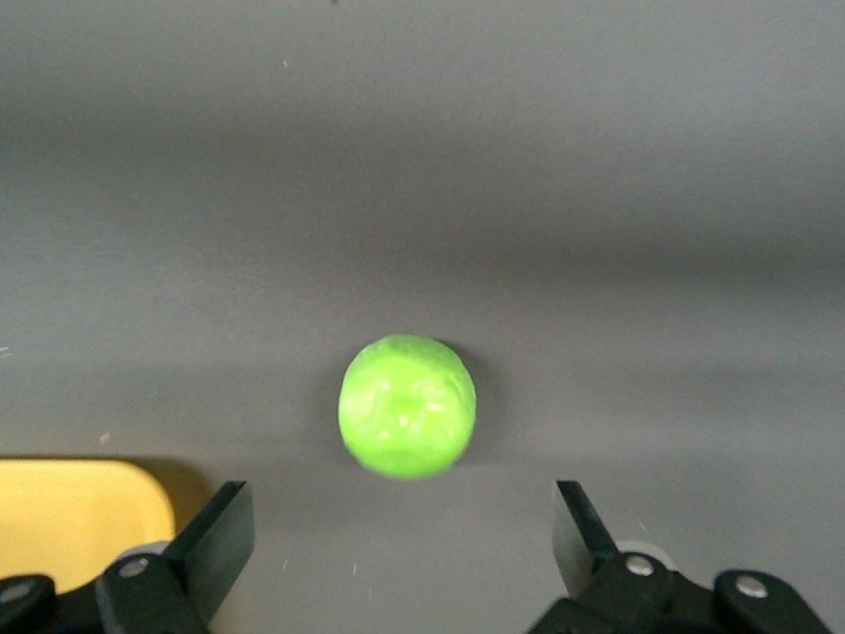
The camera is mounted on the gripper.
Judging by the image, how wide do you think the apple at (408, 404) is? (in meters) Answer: roughly 0.068 meters
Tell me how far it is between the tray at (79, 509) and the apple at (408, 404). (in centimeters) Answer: roughly 22.6 centimeters
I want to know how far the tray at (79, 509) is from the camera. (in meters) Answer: roughly 0.306 meters
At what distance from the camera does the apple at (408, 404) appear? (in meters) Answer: roughly 0.236 meters
